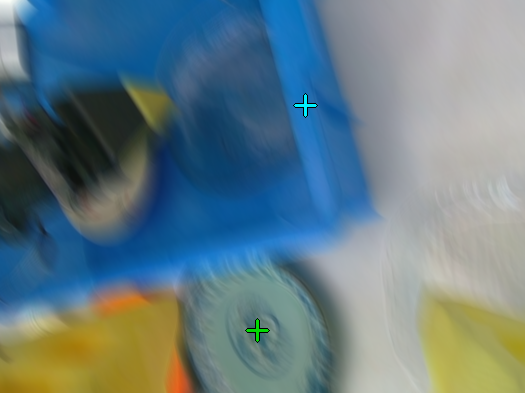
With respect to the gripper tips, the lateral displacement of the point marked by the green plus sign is 35 mm to the left.
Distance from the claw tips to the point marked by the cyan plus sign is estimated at 103 mm.
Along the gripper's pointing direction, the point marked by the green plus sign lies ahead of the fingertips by 139 mm.
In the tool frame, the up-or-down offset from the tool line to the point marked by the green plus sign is 168 mm down.
